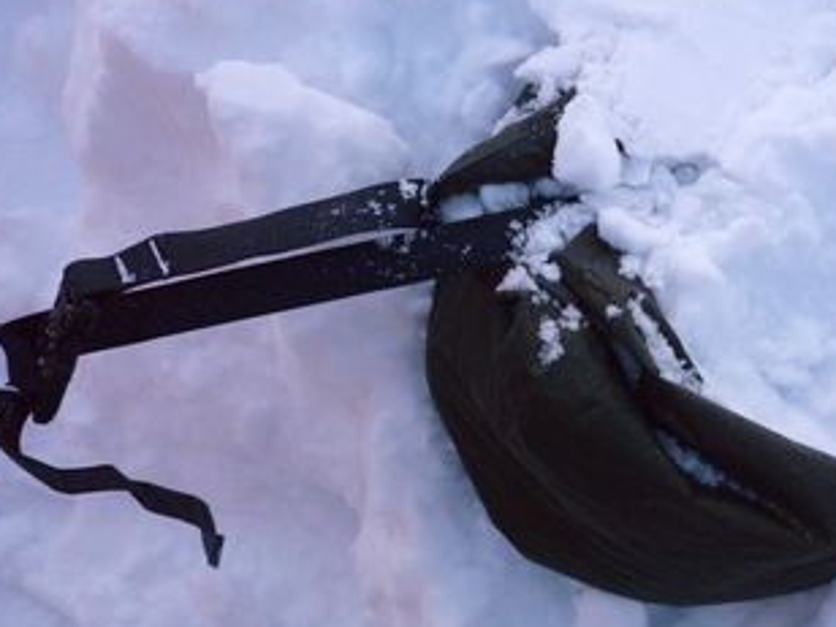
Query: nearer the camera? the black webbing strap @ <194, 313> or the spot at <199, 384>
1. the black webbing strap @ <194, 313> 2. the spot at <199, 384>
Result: 1
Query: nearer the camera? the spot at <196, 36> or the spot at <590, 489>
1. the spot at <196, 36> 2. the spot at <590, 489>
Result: 2
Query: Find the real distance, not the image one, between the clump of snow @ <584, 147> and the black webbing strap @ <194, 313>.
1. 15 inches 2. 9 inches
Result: 2
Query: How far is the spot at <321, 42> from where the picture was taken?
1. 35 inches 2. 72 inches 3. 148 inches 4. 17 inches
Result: 1
